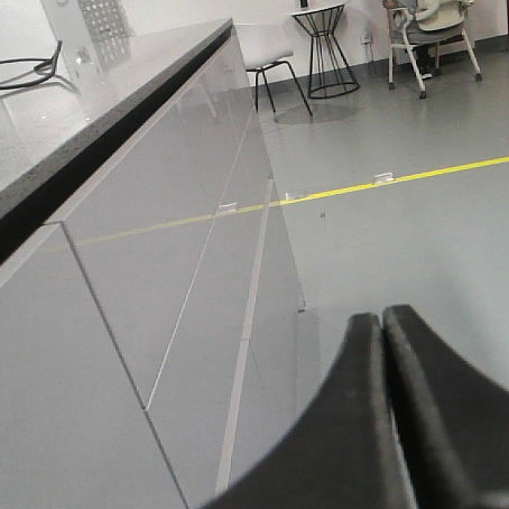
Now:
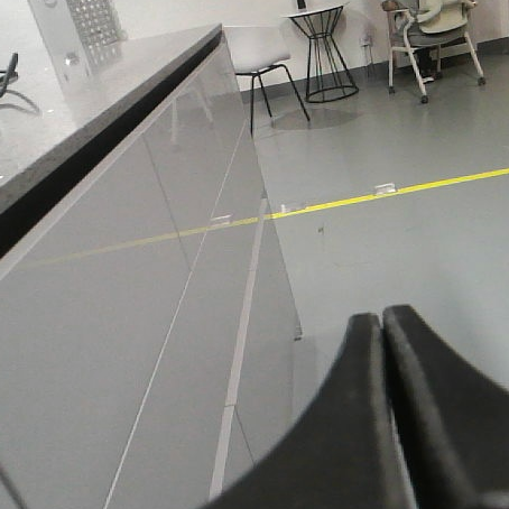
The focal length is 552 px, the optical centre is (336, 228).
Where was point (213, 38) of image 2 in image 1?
[224, 32]
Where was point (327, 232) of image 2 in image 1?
[329, 217]
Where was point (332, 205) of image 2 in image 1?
[333, 193]
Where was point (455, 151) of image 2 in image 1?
[451, 143]
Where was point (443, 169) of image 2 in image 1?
[439, 160]
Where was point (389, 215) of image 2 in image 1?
[388, 202]
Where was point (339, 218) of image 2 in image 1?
[340, 204]
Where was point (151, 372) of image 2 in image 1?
[189, 293]
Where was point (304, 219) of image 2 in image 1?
[307, 206]
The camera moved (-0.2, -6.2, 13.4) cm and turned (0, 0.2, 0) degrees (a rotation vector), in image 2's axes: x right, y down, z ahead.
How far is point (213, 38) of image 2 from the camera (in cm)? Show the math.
Same point in image 1: (224, 32)
Lens distortion: small
Without the rotation = (224, 32) rotated by (0, -0.2, 0) degrees = (222, 32)
Disparity in x = 222 - 213 = 9 px, too small to triangulate
Depth by eye ≈ 114.5 cm
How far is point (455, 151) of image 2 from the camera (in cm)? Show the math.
Same point in image 1: (451, 143)
Lens distortion: small
Without the rotation = (451, 143) rotated by (0, -0.2, 0) degrees = (449, 143)
Disparity in y = 143 - 151 = -8 px, too small to triangulate
Depth by eye ≈ 286.3 cm
